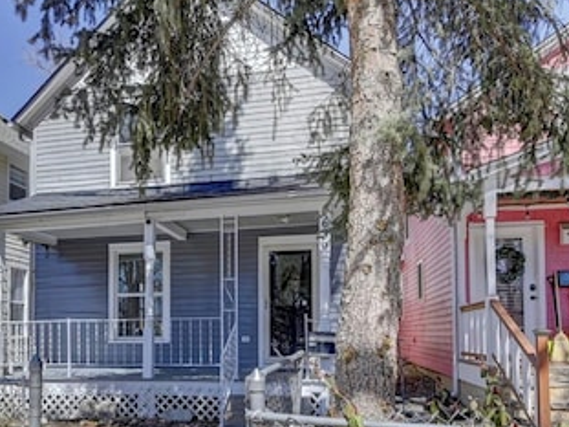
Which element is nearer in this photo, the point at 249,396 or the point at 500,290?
the point at 249,396

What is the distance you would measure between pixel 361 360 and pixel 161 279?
8.32 metres

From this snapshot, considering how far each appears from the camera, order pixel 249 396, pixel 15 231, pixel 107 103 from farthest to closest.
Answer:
pixel 15 231 → pixel 107 103 → pixel 249 396

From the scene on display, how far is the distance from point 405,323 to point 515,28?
39.2ft

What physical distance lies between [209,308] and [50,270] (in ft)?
10.8

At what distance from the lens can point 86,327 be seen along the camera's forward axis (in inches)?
436

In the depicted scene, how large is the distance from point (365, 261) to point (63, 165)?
9.44 m

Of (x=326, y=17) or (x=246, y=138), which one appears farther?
(x=246, y=138)

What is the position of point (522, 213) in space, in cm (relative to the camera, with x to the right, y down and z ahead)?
(378, 3, 1095)

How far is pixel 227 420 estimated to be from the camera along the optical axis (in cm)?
815

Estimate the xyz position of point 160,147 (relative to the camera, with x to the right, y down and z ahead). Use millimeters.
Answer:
(-1160, -607, 5843)

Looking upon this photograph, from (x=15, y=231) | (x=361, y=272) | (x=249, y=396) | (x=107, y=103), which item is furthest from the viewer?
(x=15, y=231)

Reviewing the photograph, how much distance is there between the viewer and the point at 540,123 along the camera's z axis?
19.4ft

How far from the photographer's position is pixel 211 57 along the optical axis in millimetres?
5416

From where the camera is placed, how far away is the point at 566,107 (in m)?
5.96

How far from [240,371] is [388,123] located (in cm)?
816

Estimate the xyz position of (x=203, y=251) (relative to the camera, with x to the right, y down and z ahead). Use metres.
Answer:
(-1.50, 0.71, 11.62)

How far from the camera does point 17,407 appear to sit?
9.40 m

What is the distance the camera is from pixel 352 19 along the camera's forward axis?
453 centimetres

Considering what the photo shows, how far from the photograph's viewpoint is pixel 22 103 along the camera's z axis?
12055mm

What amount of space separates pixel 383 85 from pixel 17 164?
1282cm

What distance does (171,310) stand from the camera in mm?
11556
